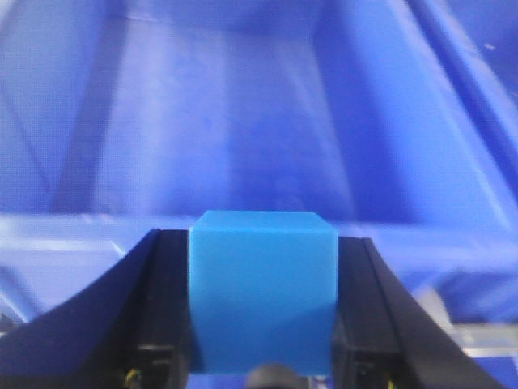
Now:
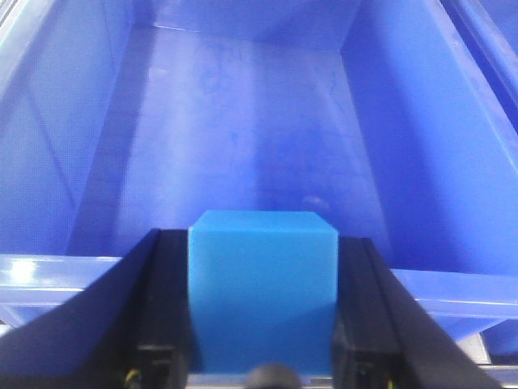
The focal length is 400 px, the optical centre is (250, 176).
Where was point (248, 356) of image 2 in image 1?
moved
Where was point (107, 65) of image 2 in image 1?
[79, 53]
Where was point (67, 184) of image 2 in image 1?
[40, 167]
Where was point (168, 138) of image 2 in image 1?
[142, 125]
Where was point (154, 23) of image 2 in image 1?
[128, 14]
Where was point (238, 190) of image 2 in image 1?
[211, 173]
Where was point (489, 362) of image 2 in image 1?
[452, 328]
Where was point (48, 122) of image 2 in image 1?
[18, 104]
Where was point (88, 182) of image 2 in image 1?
[62, 167]
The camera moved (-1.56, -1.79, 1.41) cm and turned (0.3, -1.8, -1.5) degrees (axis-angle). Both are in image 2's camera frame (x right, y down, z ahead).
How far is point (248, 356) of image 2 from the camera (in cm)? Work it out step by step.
Same point in image 1: it moved, so can't triangulate
Depth by eye ≈ 9.4 cm
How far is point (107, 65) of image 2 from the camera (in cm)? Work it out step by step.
Same point in image 1: (79, 53)
Lens distortion: small
Corrected for the turn = (79, 53) rotated by (-0.3, 1.8, 1.5) degrees = (97, 53)
Parallax in y = 53 - 65 = -12 px
Pixels from centre = 53 - 176 = -123 px
Depth = (focal length · move down - pixels from centre · move ahead) / parallax = (400 · (-1.79) - (-123) · 1.41) / (-12) = (-716 - (-173.43)) / (-12) = -542.57 / (-12) = 45.2 cm
